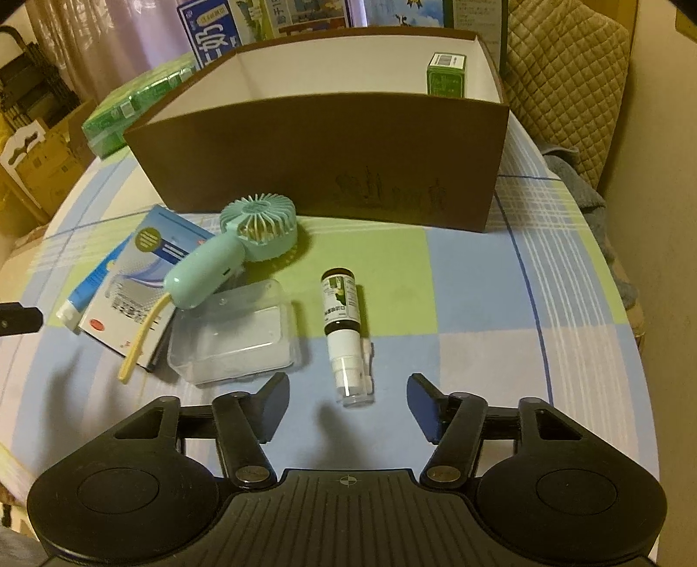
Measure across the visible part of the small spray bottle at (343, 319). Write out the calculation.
True span ≈ 9.3 cm
Edge pixels: (334, 268), (360, 405)
Span in pixels = √((360 − 334)² + (405 − 268)²) = 139 px
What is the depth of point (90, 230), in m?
0.360
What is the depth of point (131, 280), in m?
0.202
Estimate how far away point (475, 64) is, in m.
0.304
